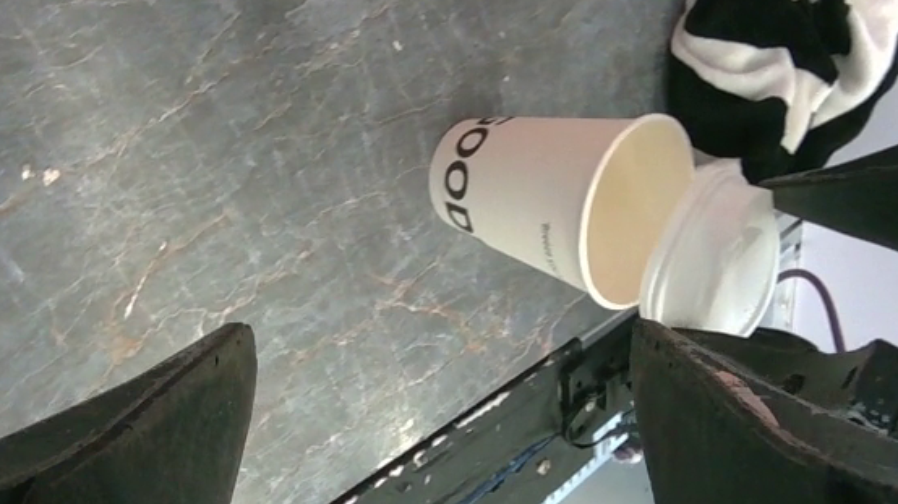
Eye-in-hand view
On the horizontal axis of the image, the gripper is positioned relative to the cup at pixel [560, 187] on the left.
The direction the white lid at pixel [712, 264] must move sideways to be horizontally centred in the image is left.
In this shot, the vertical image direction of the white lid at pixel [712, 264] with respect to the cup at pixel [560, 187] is down.
